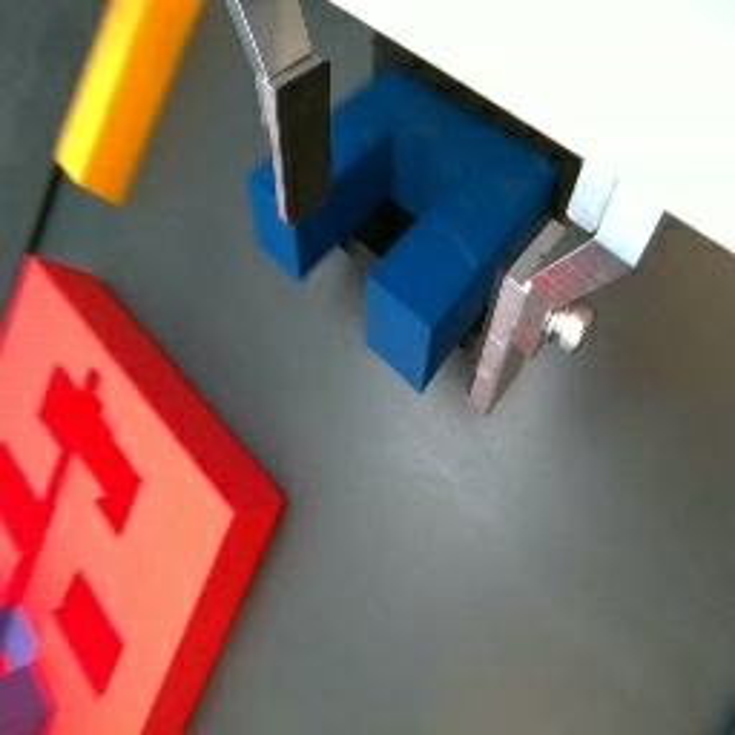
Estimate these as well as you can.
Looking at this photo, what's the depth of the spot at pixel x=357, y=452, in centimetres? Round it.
27 cm.
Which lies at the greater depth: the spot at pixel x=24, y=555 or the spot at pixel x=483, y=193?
The spot at pixel x=24, y=555.
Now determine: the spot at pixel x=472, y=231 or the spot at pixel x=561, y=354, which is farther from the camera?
The spot at pixel x=561, y=354.
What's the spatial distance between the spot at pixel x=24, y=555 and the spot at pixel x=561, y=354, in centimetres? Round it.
36 cm.
